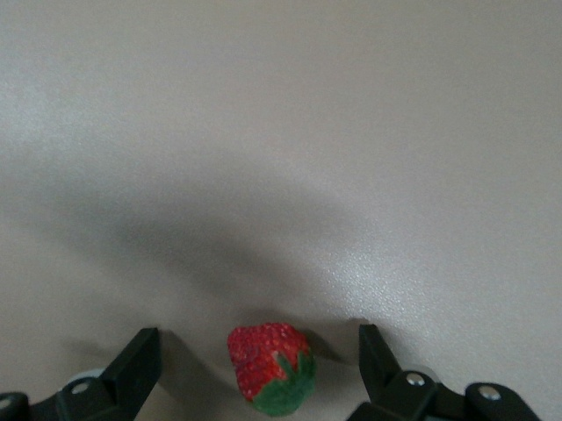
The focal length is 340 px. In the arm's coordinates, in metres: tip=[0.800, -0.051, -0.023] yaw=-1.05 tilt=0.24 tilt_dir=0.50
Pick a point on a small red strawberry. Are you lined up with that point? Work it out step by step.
Small red strawberry: pixel (272, 359)
Going straight down, the gripper lands at: (260, 335)
Error right in the picture: about 0.006 m
Error up in the picture: about 0.001 m
Picture right, in the arm's axes = (cos(yaw), sin(yaw)) = (cos(-1.05), sin(-1.05)) = (0.498, -0.867)
Picture up, in the arm's axes = (-sin(yaw), cos(yaw)) = (0.867, 0.498)
Move = error right * picture right + error up * picture up = 0.006 * (0.498, -0.867) + 0.001 * (0.867, 0.498) = (0.004, -0.005) m
New position = tip + move = (0.800, -0.051) + (0.004, -0.005) = (0.804, -0.056) m
Distance to move = sqrt(0.004^2 + (-0.005)^2) = 0.006 m
Lined up (within 0.02 m)? 0.006 < 0.02, so yes
